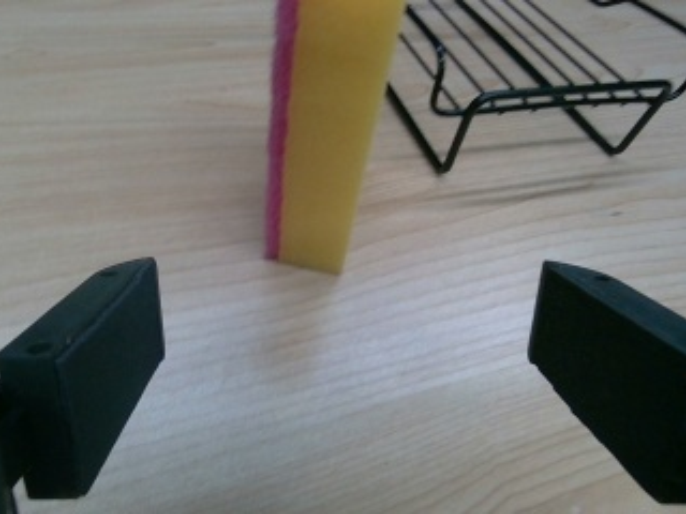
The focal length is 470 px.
is there a sponge here
Yes.
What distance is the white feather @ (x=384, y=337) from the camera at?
I can't answer that: there isn't a white feather in the photo.
Which is closest to the camera between the spot at pixel (x=652, y=208) and the spot at pixel (x=24, y=131)?
The spot at pixel (x=24, y=131).
